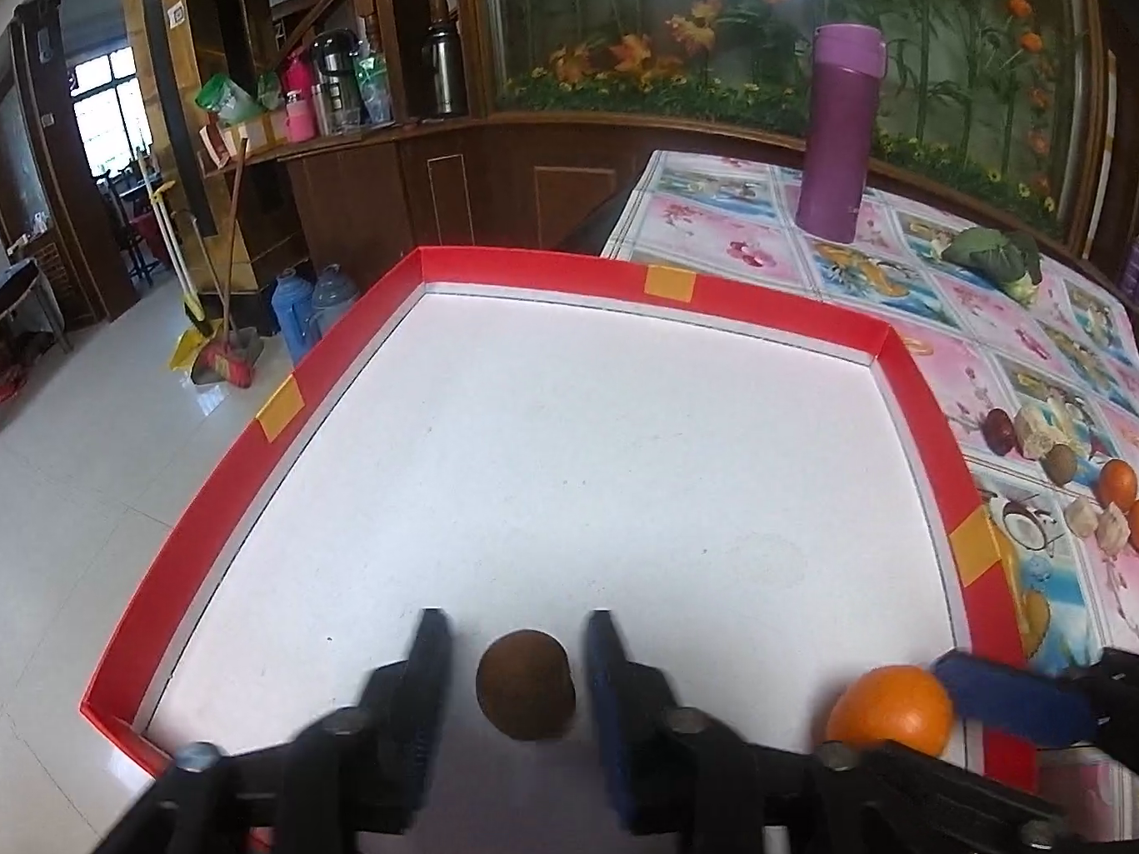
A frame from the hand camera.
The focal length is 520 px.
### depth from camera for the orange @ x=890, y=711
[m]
Somewhere near 0.088 m.

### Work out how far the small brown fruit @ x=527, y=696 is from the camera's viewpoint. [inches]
4.3 in, roughly.

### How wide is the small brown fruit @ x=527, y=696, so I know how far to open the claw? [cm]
The small brown fruit @ x=527, y=696: about 2.3 cm.

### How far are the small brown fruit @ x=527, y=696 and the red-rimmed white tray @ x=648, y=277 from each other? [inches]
The distance is about 8.2 in.

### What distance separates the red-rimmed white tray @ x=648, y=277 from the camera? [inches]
9.3 in.

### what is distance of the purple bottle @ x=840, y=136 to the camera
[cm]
It's about 30.4 cm away.

